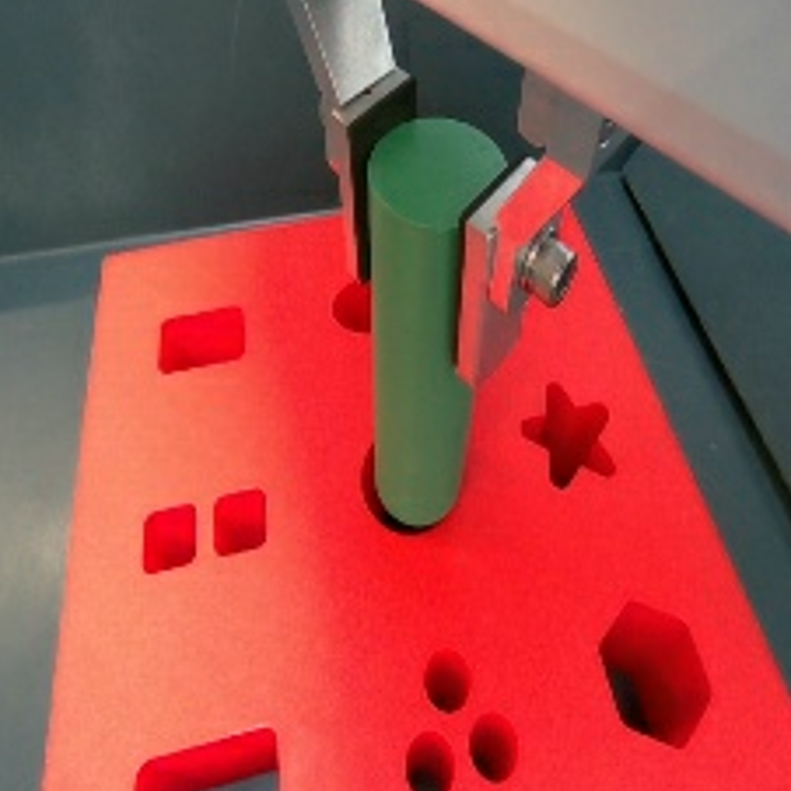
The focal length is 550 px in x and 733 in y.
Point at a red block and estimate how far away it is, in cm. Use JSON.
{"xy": [572, 663], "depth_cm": 17.7}
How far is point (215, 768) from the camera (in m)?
0.183
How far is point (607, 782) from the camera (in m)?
0.161
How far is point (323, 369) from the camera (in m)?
0.227
